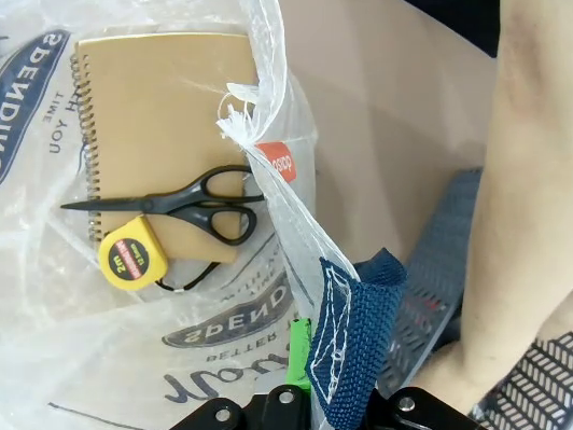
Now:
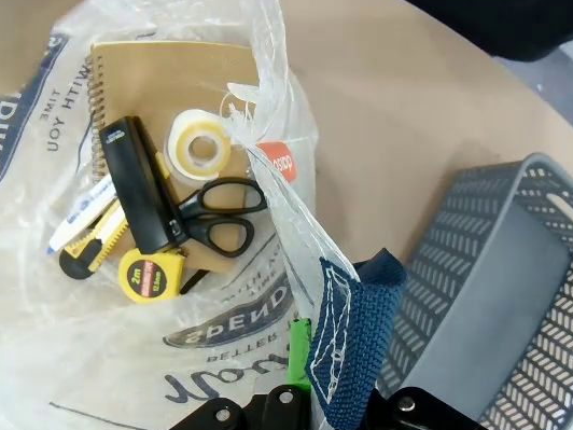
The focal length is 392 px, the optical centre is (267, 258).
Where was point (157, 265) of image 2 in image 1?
moved
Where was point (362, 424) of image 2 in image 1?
on the gripper
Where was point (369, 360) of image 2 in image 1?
on the gripper
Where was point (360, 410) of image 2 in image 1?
on the gripper
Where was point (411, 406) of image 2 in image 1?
on the gripper
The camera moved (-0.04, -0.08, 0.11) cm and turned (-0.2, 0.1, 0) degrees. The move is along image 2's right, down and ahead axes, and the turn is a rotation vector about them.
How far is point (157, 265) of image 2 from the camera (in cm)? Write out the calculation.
In image 1: it moved, so can't triangulate
Depth by eye ≈ 25.1 cm
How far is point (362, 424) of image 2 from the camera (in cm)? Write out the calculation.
In image 1: it moves with the camera, so can't triangulate
Depth by eye ≈ 9.0 cm
